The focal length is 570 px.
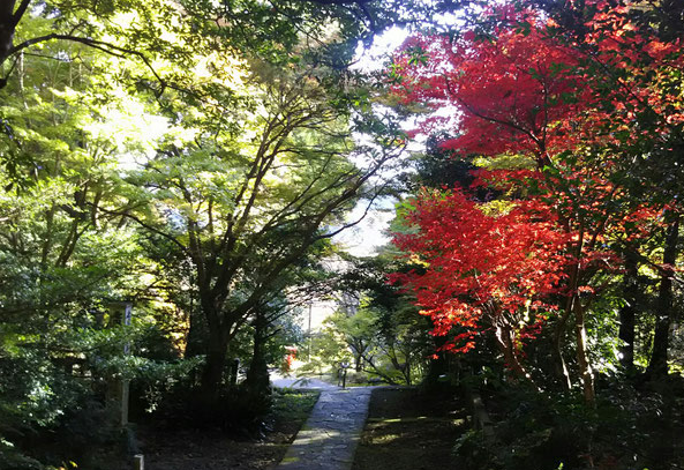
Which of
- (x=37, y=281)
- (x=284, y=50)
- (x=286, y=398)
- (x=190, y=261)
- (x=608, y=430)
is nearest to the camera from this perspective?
(x=608, y=430)

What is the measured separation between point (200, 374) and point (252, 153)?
13.3 feet

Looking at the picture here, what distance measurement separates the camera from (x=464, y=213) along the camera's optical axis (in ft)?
18.4

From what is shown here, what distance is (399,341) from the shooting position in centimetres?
1656

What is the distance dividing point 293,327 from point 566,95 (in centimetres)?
1137

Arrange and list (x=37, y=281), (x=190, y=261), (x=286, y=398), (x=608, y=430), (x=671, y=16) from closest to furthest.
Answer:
(x=671, y=16) → (x=608, y=430) → (x=37, y=281) → (x=190, y=261) → (x=286, y=398)

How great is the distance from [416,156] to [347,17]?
6.01m

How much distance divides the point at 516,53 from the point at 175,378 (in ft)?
24.4

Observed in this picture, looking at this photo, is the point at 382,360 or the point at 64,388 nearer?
the point at 64,388

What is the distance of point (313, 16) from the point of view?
4810 mm

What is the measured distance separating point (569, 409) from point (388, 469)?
153 inches

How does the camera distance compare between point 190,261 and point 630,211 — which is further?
point 190,261

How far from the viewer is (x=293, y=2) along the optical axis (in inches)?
188

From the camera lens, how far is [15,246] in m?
7.19

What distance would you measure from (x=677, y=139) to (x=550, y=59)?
1.90 meters

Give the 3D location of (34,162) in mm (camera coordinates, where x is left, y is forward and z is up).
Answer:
(1894, 3559, 447)

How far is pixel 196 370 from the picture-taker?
10184 millimetres

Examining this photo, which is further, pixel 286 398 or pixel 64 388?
pixel 286 398

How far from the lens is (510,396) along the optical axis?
4.90 meters

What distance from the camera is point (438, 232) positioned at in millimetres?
5720

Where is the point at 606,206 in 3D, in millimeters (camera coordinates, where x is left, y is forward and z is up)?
(-1517, 3240, 166)

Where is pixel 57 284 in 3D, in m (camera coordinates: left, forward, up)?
(2.38, 4.83, -0.41)

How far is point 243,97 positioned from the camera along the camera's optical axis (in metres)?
5.99
